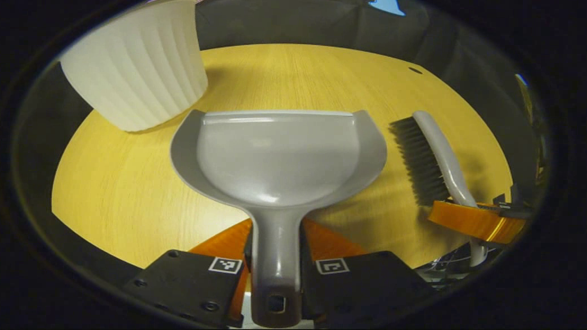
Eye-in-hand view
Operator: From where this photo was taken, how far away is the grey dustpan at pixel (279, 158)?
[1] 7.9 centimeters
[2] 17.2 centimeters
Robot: [2]
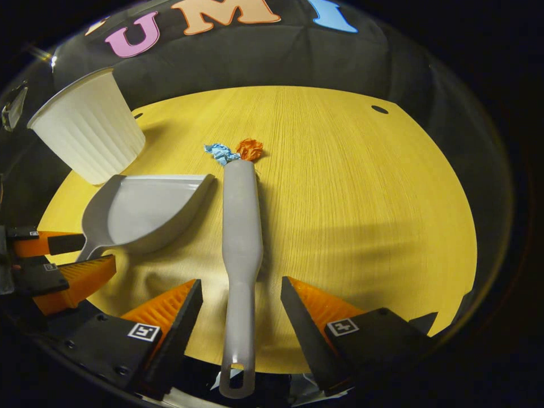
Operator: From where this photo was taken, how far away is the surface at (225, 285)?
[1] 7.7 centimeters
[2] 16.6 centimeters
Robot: [2]
